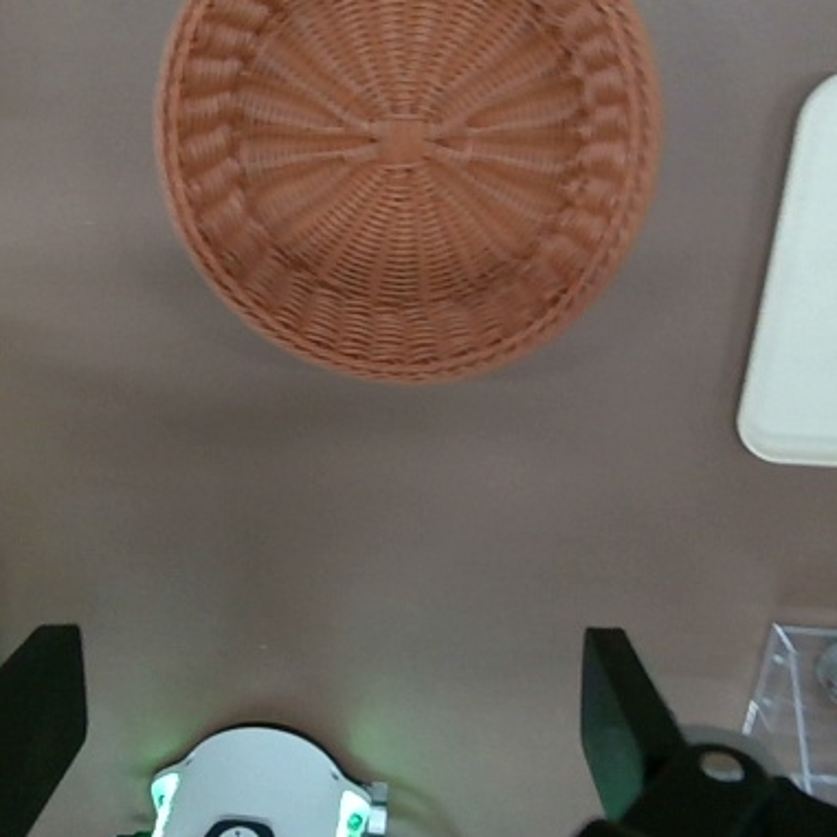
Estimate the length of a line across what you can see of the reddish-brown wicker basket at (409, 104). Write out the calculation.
Physical span ≈ 28.8 cm
Edges: (159, 124), (657, 124)
Span in the image = 657 - 159 = 498 px
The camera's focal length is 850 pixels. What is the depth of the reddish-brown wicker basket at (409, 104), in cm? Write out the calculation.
Depth = focal length × physical span / span in the image = 850 × 28.8 / 498 = 49.2 cm
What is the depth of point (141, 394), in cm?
61.8
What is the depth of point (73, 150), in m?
0.56
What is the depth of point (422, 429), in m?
0.62
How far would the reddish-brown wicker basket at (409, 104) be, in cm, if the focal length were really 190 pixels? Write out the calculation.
Depth = focal length × physical span / span in the image = 190 × 28.8 / 498 = 11.0 cm
